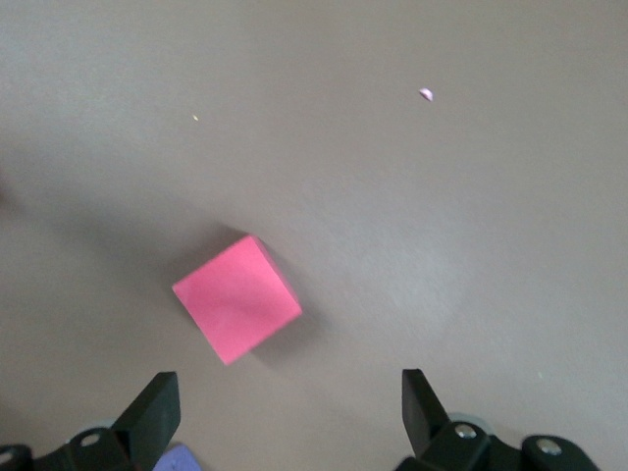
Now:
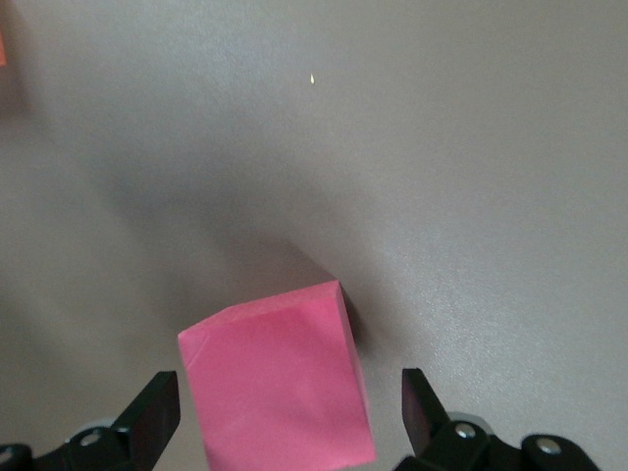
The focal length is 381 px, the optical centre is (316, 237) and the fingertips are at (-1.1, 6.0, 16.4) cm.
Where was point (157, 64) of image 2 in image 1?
[86, 138]
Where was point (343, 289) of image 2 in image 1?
[262, 241]
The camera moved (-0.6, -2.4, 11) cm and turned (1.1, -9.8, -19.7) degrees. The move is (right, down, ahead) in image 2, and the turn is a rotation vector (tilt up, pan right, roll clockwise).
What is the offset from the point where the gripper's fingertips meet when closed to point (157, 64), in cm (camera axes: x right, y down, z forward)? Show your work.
Same point in image 1: (86, 138)
Lens distortion: small
Corrected for the turn = (86, 138) rotated by (-1.1, 9.8, 19.7) degrees = (208, 97)
Shift in x = 208 - 157 = 51 px
Pixels from centre = 208 - 316 = -108 px
Depth = (focal length · move right - pixels from centre · move ahead) / shift = (381 · (-0.6) - (-108) · 11) / 51 = (-228.6 - (-1188)) / 51 = 959.4 / 51 = 18.8 cm
Right of the camera = (x - centre x) · depth / focal length = (157 - 316) · 18.8 / 381 = -7.8 cm
Down from the camera = (y - centre y) · depth / focal length = (64 - 237) · 18.8 / 381 = -8.5 cm
Offset = (right, down, depth) - fingertips = (-7.8, -8.5, 18.8) - (-1.1, 6.0, 16.4) = (-6.7, -14.5, 2.4) cm
Between the fingers? no
